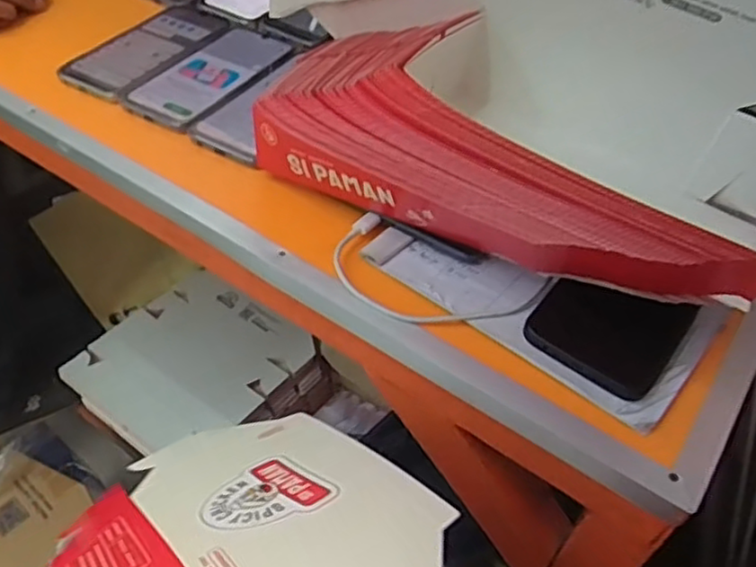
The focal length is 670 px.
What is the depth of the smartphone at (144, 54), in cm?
65.2
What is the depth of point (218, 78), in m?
0.619
